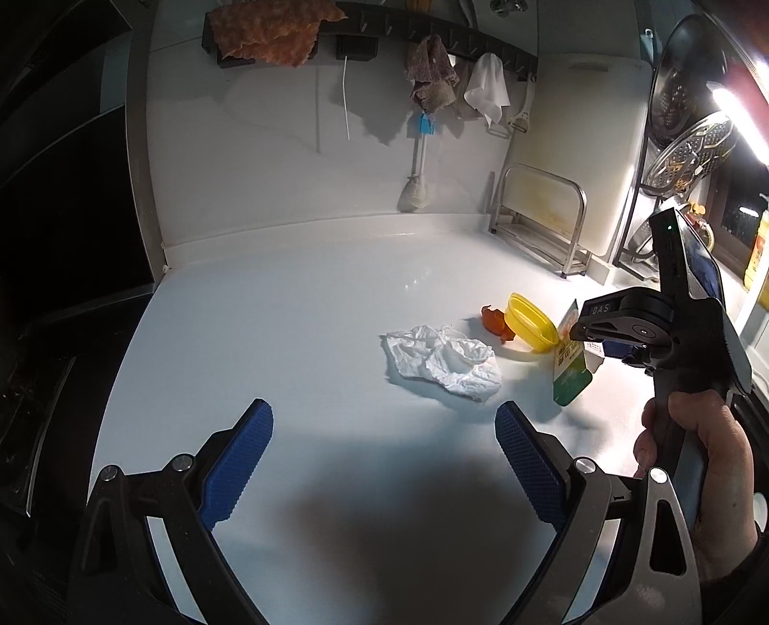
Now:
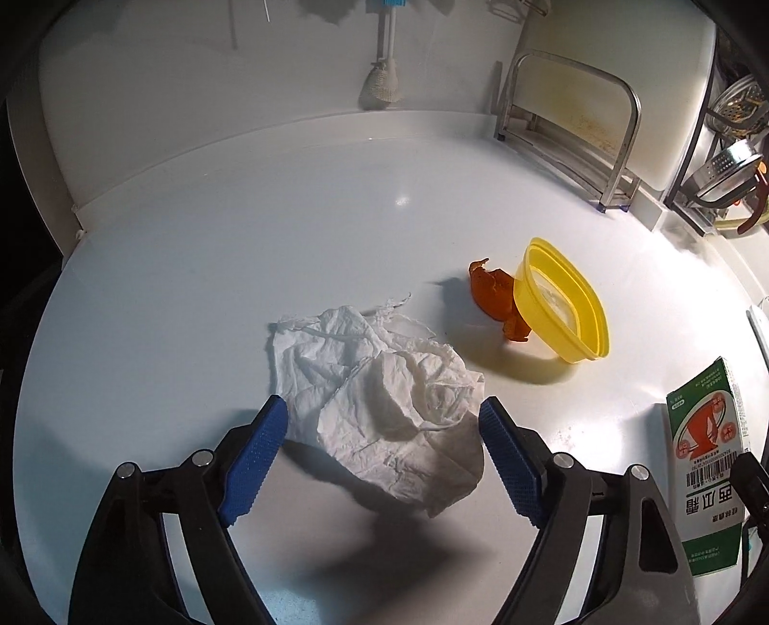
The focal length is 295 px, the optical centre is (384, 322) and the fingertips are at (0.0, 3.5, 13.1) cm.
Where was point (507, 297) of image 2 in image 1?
[502, 321]
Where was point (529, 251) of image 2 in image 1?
[511, 300]
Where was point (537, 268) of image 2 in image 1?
[515, 309]
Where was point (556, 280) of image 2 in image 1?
[528, 315]
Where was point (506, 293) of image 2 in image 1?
[501, 320]
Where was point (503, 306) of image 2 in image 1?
[500, 326]
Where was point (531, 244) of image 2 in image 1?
[511, 296]
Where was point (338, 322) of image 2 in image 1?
[421, 332]
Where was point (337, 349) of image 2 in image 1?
[422, 344]
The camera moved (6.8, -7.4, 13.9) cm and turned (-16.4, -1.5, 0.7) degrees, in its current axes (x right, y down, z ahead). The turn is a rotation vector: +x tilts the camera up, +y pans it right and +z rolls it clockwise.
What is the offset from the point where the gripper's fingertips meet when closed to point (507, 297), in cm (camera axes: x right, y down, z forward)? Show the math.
Match in image 1: (502, 321)
Lens distortion: small
Corrected for the turn = (502, 321) rotated by (16.4, 1.5, -0.7) degrees = (516, 232)
Disparity in y = 232 - 297 = -65 px
Pixels from centre = 232 - 322 = -90 px
Depth = (focal length · move down - pixels from centre · move ahead) / disparity = (295 · (-7.4) - (-90) · 13.9) / (-65) = (-2183 - (-1251)) / (-65) = -932 / (-65) = 14.3 cm
Right of the camera ≈ 6.4 cm
Down from the camera ≈ -1.3 cm
Offset = (right, down, depth) - fingertips = (6.4, -1.3, 14.3) - (0.0, 3.5, 13.1) = (6.4, -4.8, 1.2) cm
Would closing now pinch that exact spot? no
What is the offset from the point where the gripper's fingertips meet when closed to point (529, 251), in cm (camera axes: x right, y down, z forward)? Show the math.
Match in image 1: (511, 300)
Lens distortion: too large to triangulate
Depth ≈ 14.8 cm
Right of the camera ≈ 8.1 cm
Down from the camera ≈ -4.0 cm
Offset = (right, down, depth) - fingertips = (8.1, -4.0, 14.8) - (0.0, 3.5, 13.1) = (8.1, -7.5, 1.7) cm
Would closing now pinch that exact spot? no
